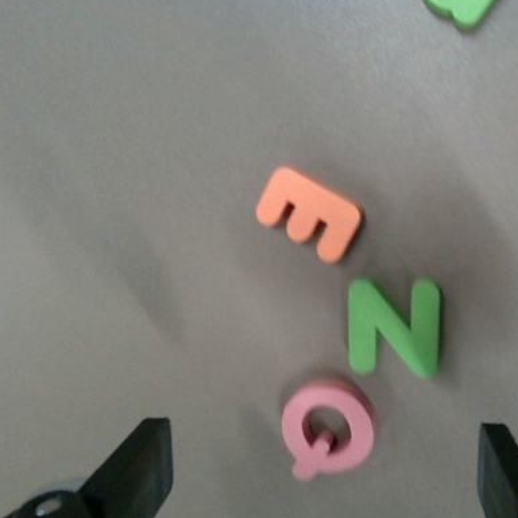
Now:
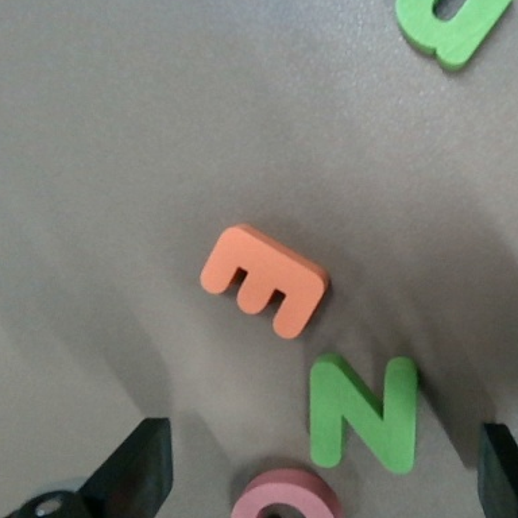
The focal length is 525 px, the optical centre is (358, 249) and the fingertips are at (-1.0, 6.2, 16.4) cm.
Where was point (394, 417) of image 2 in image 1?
[420, 329]
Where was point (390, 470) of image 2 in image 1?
[417, 373]
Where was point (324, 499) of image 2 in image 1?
[361, 402]
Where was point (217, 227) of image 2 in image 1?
[268, 168]
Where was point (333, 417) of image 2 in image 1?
[368, 330]
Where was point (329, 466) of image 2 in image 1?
[365, 372]
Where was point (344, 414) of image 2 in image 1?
[378, 327]
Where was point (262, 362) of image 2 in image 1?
[307, 284]
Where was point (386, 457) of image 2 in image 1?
[414, 364]
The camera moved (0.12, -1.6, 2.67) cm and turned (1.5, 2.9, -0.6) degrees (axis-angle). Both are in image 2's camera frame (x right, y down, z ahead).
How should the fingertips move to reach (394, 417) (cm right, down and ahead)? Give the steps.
Same point in image 1: (420, 329)
Lens distortion: small
With the camera's turn undone = (420, 329) rotated by (-1.5, -2.9, 0.6) degrees = (392, 343)
Shift in y = 343 - 417 = -74 px
Pixels from centre = 343 - 249 = 94 px
Depth = (focal length · move down - pixels from centre · move ahead) / shift = (525 · (-1.6) - 94 · 2.67) / (-74) = (-840 - 250.98) / (-74) = -1090.98 / (-74) = 14.7 cm
Right of the camera = (x - centre x) · depth / focal length = (394 - 358) · 14.7 / 525 = 1.0 cm
Down from the camera = (y - centre y) · depth / focal length = (417 - 249) · 14.7 / 525 = 4.7 cm
From the fingertips = (right, down, depth) - fingertips = (1.0, 4.7, 14.7) - (-1.0, 6.2, 16.4) = (2.0, -1.5, -1.7) cm
Between the fingers? maybe
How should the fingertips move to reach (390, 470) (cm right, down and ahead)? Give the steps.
Same point in image 1: (417, 373)
Lens distortion: small
With the camera's turn undone = (417, 373) rotated by (-1.5, -2.9, 0.6) degrees = (389, 388)
Shift in y = 388 - 470 = -82 px
Pixels from centre = 388 - 249 = 139 px
Depth = (focal length · move down - pixels from centre · move ahead) / shift = (525 · (-1.6) - 139 · 2.67) / (-82) = (-840 - 371.13) / (-82) = -1211.13 / (-82) = 14.8 cm
Right of the camera = (x - centre x) · depth / focal length = (390 - 358) · 14.8 / 525 = 0.9 cm
Down from the camera = (y - centre y) · depth / focal length = (470 - 249) · 14.8 / 525 = 6.2 cm
From the fingertips = (right, down, depth) - fingertips = (0.9, 6.2, 14.8) - (-1.0, 6.2, 16.4) = (1.9, 0.0, -1.6) cm
Between the fingers? yes
